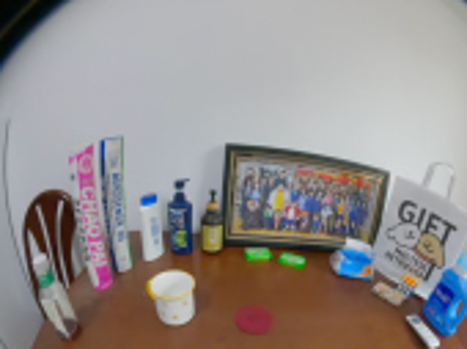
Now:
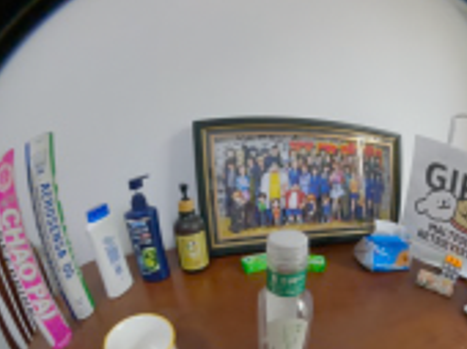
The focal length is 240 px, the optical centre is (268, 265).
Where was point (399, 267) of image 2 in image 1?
[362, 277]
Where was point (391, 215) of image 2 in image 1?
[370, 237]
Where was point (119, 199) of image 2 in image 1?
[165, 191]
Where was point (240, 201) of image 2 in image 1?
[251, 208]
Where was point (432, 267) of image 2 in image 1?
[390, 282]
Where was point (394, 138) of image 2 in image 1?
[383, 175]
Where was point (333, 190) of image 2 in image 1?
[323, 210]
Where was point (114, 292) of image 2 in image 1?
[149, 257]
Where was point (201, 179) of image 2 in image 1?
[226, 188]
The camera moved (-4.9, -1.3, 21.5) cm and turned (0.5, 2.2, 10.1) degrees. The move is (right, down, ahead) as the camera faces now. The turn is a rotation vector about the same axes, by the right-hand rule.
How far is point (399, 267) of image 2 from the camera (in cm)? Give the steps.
Same point in image 1: (362, 277)
Lens distortion: too large to triangulate
Estimated depth ≈ 54.0 cm
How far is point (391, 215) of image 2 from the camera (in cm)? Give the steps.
Same point in image 1: (370, 237)
Lens distortion: too large to triangulate
Estimated depth ≈ 69.0 cm
